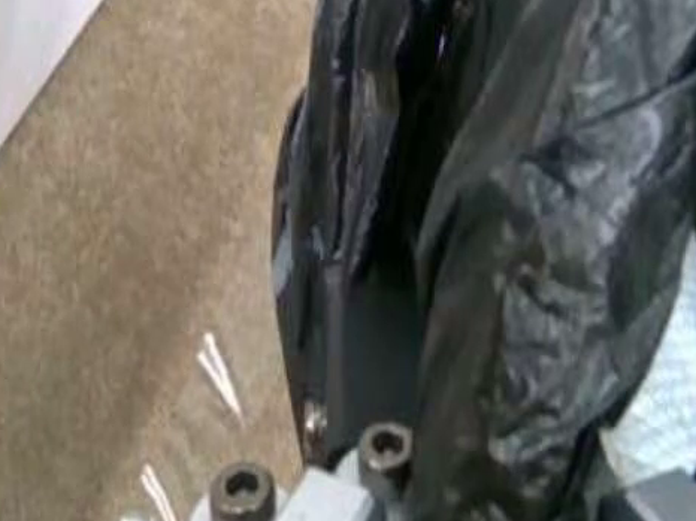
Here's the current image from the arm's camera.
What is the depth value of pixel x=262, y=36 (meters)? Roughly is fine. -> 0.57 m.
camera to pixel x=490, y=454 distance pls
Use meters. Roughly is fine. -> 0.09 m.
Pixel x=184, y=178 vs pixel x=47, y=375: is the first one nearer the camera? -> No.
